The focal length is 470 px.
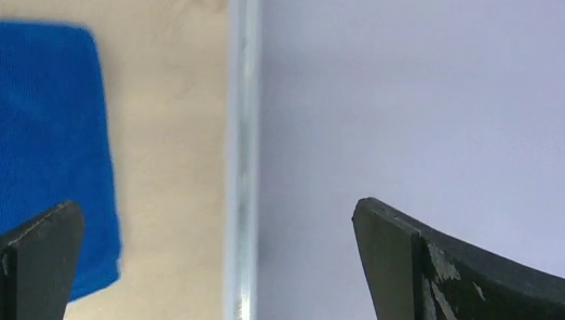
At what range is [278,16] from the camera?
14.48 inches

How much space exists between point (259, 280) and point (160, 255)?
10.7 centimetres

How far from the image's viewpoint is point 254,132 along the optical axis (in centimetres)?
36.2

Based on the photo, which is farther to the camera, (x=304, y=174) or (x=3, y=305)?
(x=304, y=174)

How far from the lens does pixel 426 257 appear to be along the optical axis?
0.337 ft

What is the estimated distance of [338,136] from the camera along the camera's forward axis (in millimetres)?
331

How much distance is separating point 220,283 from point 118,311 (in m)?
0.08

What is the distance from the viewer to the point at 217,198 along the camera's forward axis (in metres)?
0.32

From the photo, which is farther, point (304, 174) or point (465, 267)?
point (304, 174)

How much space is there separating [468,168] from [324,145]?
0.10 meters

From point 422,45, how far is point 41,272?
24.5 cm

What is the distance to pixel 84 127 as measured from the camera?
24.2 centimetres

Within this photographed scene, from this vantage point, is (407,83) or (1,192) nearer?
(1,192)

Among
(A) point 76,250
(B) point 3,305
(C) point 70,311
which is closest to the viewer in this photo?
(B) point 3,305

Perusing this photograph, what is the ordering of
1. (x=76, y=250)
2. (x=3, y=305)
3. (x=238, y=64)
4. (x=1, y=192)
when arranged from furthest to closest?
(x=238, y=64)
(x=1, y=192)
(x=76, y=250)
(x=3, y=305)

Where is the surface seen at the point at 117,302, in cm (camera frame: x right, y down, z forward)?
(-9.9, 8.4, 27.4)

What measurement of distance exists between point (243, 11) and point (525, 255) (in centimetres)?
23.5

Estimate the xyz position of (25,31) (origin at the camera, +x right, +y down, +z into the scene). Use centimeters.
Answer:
(-13.2, -6.6, 22.3)

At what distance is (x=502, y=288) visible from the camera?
0.08 meters

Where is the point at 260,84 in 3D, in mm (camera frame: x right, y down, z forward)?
(-18, -59, 365)

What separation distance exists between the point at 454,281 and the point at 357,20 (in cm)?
25.5

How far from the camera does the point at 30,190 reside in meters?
0.22

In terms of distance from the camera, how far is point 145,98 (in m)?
0.28
